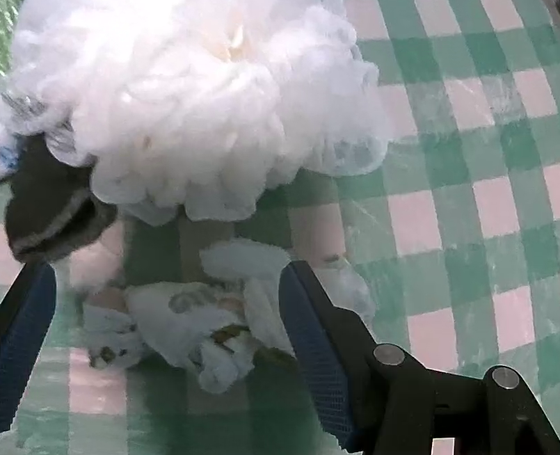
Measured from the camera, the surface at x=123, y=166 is 0.153 metres away.
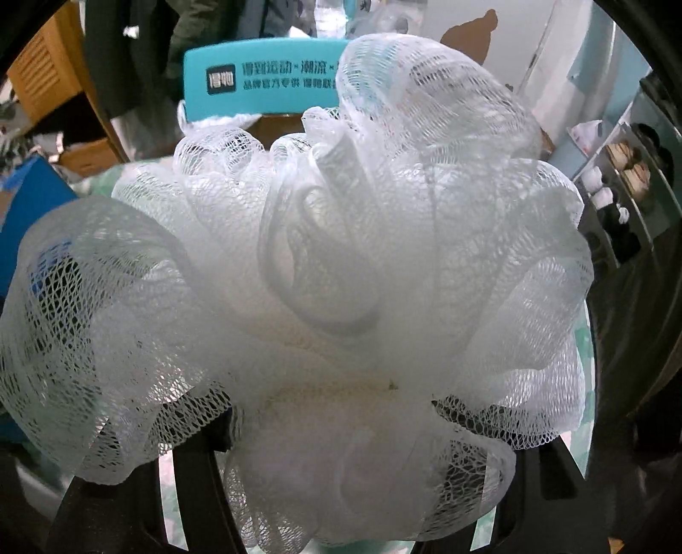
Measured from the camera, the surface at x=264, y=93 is 0.304 metres away.
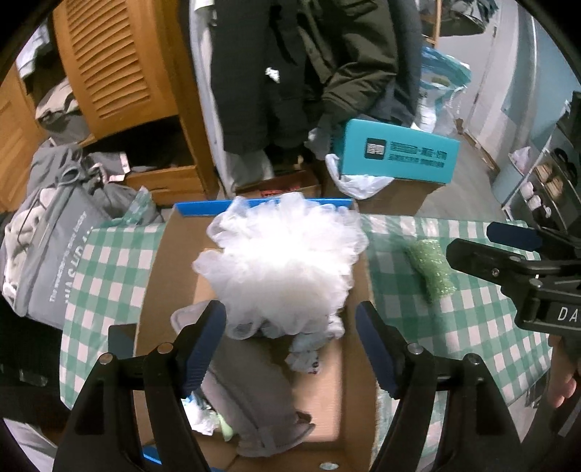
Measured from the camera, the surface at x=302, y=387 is 0.235 metres away.
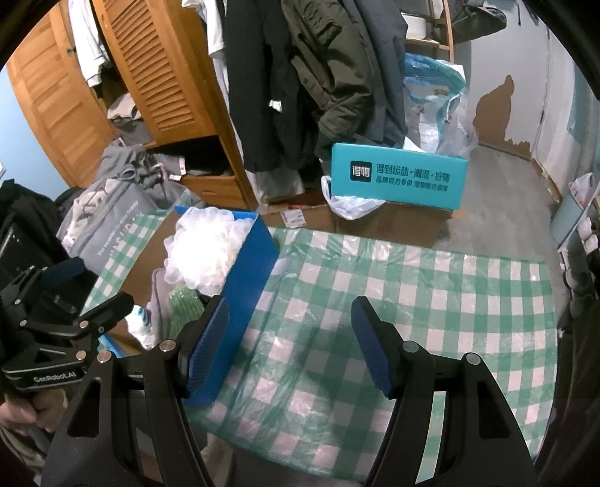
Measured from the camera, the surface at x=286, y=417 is 0.257 metres away.
